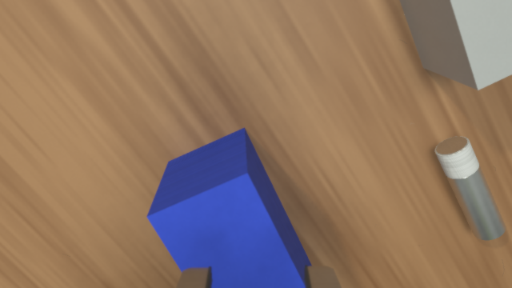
(1) How big is the gap between the gripper tips and the block seen at 227,218? Roughly is fine.
Solution: 4 cm
(2) How big is the gap between the gripper tips and the battery? Roughly is fine.
Solution: 12 cm
(3) How big is the gap between the gripper tips and point 189,254? Roughly is fine.
Solution: 5 cm
(4) How big is the gap between the gripper tips and point 362,104? Roughly is fine.
Solution: 10 cm
(5) How big is the gap between the gripper tips and point 122,274? Roughly is fine.
Solution: 12 cm
